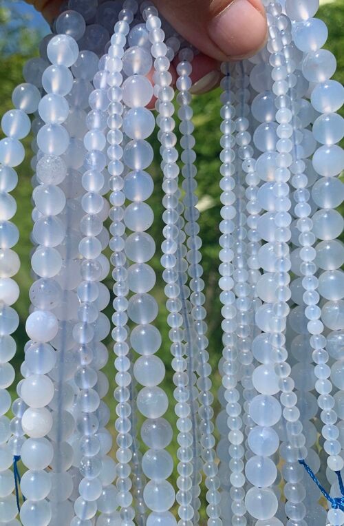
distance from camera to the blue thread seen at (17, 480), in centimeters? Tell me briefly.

Somewhere near 30.4 cm.

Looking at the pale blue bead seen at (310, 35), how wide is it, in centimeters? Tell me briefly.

Roughly 1.1 cm.

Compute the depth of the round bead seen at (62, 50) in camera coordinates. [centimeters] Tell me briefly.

Estimated at 29.7 cm.

